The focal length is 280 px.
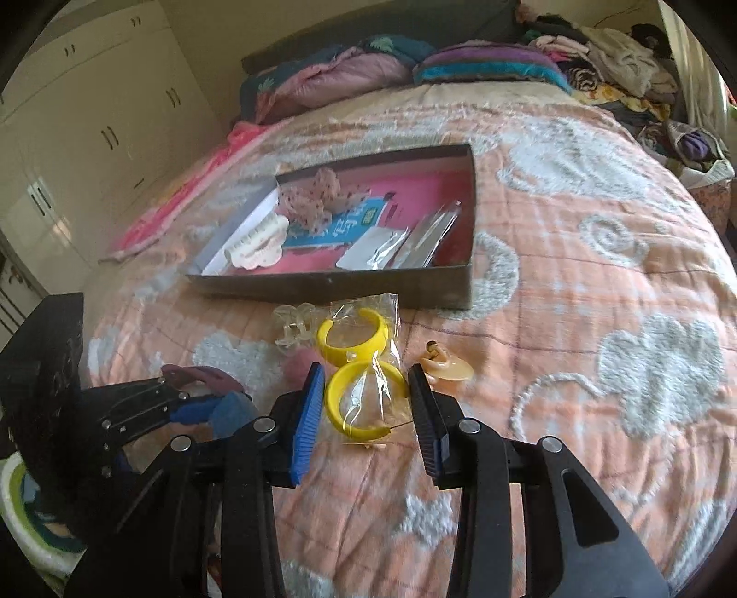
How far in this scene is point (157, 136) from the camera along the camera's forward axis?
66.26 inches

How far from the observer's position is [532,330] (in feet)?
0.539

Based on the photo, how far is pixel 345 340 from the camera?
5.44 inches

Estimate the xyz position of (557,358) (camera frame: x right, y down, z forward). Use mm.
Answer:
(121, 36, 147)

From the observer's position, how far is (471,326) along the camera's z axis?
0.182 m

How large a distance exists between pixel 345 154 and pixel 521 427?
19.49 inches

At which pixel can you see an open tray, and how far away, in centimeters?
[350,278], 19.5 centimeters

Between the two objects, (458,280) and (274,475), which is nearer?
(274,475)

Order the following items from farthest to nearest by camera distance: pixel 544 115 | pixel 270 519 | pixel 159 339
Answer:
pixel 544 115 > pixel 159 339 > pixel 270 519

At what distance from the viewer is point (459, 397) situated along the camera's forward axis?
0.156m

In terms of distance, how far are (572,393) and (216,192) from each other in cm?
77.4

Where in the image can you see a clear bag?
[369,364]

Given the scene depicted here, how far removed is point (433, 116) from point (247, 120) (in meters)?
1.152

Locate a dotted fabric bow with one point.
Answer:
(318, 198)

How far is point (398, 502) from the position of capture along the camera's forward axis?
0.128 metres

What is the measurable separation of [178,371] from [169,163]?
2.689 metres

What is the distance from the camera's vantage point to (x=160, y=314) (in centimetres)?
32.0

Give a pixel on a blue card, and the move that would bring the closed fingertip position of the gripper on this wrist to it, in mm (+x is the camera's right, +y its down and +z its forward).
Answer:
[350,226], offset (-18, -117, 164)

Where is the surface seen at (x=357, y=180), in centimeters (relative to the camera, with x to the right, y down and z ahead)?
(-1.2, -16.9, 36.8)

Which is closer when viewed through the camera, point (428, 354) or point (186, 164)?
point (428, 354)

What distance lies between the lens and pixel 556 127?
0.364 meters
